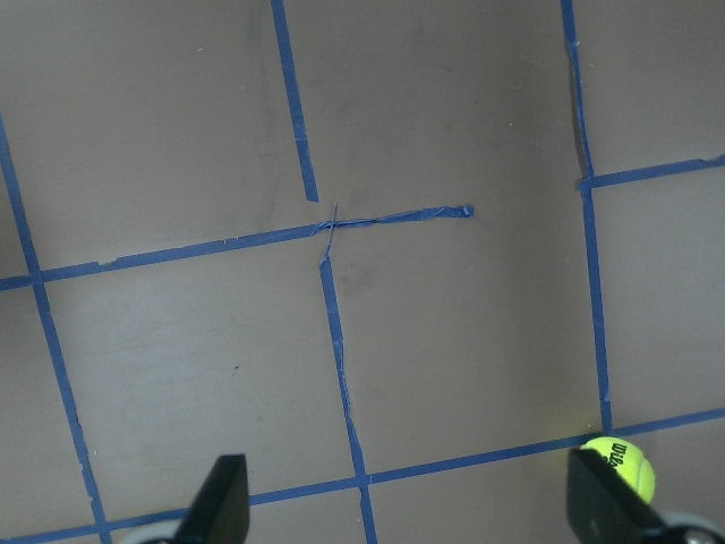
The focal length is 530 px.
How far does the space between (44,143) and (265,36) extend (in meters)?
0.201

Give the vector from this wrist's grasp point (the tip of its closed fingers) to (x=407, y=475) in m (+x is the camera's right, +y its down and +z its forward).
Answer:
(0.028, 0.130, 0.330)

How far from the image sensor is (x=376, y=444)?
485mm

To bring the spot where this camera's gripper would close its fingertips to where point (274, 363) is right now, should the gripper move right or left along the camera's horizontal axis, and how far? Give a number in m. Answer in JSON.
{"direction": "left", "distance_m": 0.092}

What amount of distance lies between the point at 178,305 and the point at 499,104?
0.324 meters

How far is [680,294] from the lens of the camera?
18.84 inches

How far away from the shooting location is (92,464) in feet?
1.553

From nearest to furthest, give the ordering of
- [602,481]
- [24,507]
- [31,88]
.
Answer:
[602,481] → [31,88] → [24,507]

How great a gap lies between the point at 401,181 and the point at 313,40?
0.136 meters

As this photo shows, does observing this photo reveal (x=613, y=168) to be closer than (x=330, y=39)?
No

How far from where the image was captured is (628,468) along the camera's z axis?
1.451 feet

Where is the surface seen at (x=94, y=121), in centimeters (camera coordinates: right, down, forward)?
(-22.1, -12.5, 43.0)

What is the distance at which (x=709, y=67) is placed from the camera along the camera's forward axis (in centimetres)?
44.9

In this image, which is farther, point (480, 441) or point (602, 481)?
point (480, 441)

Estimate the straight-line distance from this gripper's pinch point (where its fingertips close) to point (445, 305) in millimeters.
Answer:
316

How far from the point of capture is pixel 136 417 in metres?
0.469

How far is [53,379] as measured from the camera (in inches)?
18.10

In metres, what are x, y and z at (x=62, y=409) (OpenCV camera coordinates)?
(-0.267, 0.120, 0.464)

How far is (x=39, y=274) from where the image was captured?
0.445 meters

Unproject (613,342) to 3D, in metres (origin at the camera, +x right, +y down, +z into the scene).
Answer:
(0.229, 0.063, 0.482)

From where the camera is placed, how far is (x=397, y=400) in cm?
48.0

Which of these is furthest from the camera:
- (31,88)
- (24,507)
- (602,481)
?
(24,507)

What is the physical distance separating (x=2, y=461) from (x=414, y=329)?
388 mm

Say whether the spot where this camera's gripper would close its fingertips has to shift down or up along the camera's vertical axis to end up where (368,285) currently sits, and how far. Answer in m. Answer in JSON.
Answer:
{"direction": "up", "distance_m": 0.048}

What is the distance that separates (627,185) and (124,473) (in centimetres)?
51.8

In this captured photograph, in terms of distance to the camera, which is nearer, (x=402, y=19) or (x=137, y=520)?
(x=402, y=19)

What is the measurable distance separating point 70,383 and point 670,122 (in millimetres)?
570
